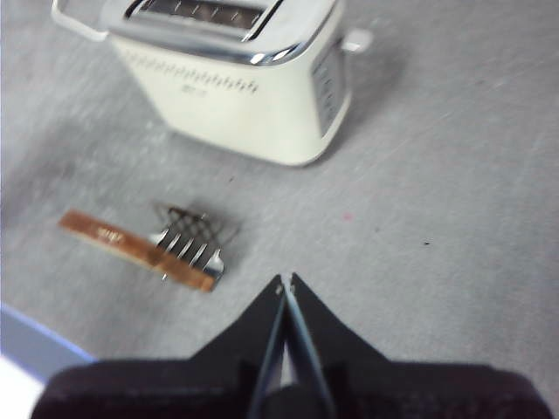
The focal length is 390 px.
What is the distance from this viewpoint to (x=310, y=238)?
44.9cm

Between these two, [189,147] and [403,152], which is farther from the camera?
[189,147]

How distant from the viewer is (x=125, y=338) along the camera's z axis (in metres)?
0.429

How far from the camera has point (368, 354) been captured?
82 mm

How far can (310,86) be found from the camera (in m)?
0.384

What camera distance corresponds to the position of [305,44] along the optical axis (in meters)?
0.349

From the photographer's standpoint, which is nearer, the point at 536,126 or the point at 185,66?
the point at 185,66

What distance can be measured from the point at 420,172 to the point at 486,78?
170 mm

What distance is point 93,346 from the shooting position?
430 mm

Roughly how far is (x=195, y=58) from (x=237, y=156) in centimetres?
16.9

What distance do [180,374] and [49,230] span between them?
54.8cm

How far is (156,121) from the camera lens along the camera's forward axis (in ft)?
1.910

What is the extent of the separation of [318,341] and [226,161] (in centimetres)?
45.7

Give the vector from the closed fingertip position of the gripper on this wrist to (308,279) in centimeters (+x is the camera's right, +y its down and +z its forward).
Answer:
(2.3, 4.8, 30.3)

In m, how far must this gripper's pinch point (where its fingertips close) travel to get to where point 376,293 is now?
0.302

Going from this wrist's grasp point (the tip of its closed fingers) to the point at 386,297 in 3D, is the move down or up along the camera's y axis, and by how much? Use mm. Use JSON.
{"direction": "down", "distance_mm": 61}

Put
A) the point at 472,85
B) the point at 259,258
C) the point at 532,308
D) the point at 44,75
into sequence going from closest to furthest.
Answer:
the point at 532,308, the point at 259,258, the point at 472,85, the point at 44,75

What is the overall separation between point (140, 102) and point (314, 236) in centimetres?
36.0

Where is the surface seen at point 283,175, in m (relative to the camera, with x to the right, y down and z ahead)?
(-0.004, -0.042, 0.498)

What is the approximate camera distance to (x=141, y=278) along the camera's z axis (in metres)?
0.461

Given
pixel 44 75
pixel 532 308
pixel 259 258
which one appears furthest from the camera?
pixel 44 75

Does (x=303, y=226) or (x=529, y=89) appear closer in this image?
(x=303, y=226)

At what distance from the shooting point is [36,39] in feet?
2.435

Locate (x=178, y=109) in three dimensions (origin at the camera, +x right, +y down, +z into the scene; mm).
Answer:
(-131, -120, 481)

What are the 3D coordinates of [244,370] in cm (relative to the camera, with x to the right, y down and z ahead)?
(-0.7, 2.6, 6.4)

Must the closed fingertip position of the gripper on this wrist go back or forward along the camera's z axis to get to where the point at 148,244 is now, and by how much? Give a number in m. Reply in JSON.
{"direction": "forward", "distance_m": 0.239}

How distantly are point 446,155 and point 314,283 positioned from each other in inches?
8.70
